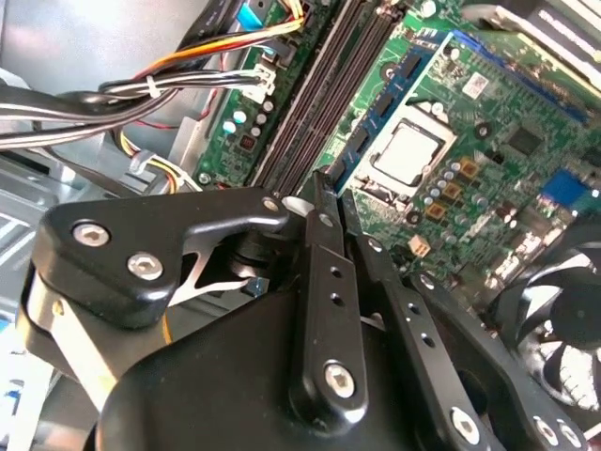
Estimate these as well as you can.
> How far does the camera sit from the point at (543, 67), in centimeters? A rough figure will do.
17 centimeters
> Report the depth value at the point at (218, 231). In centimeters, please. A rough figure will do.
10 centimeters
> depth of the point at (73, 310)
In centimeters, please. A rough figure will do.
7 centimeters
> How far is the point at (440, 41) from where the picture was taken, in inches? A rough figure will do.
6 inches
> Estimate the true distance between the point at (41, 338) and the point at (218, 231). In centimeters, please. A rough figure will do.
5 centimeters
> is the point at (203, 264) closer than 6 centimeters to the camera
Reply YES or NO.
NO
